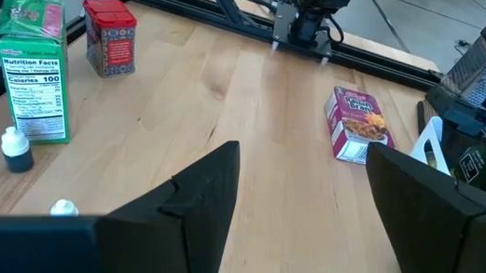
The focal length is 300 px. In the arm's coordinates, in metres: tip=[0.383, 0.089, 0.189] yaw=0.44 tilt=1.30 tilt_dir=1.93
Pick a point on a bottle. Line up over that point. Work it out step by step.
Bottle: at (15, 143)
Going straight down, the gripper lands: below the picture
Offset right in the picture ≈ -0.199 m
Offset up in the picture ≈ 0.108 m
Picture right, in the arm's axes = (cos(yaw), sin(yaw)) = (cos(0.44), sin(0.44)) = (0.905, 0.426)
Picture up, in the arm's axes = (-sin(yaw), cos(yaw)) = (-0.426, 0.905)
Move = offset right * picture right + offset up * picture up = -0.199 * (0.905, 0.426) + 0.108 * (-0.426, 0.905) = (-0.226, 0.013) m
New position = tip + move = (0.383, 0.089) + (-0.226, 0.013) = (0.157, 0.102) m
Length of the move = sqrt((-0.226)^2 + 0.013^2) = 0.226 m
Lined up to begin with (within 0.02 m)? 0.226 >= 0.02, so no
